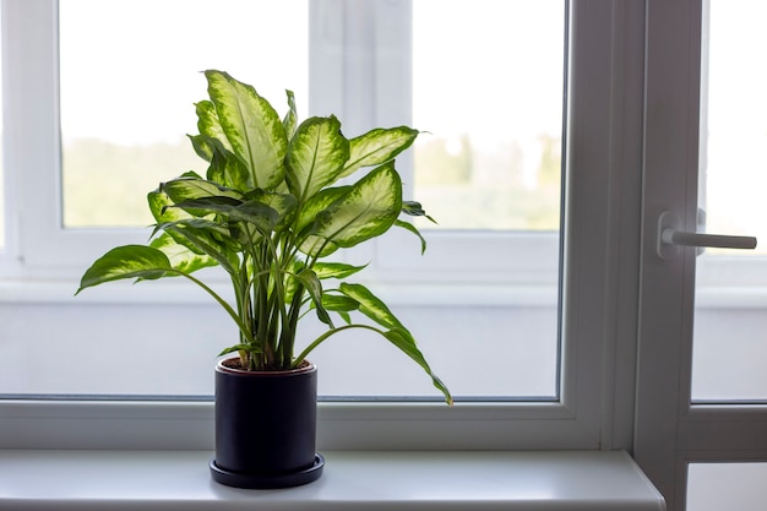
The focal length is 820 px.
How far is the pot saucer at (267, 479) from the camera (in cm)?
111.9
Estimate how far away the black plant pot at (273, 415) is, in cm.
110.8
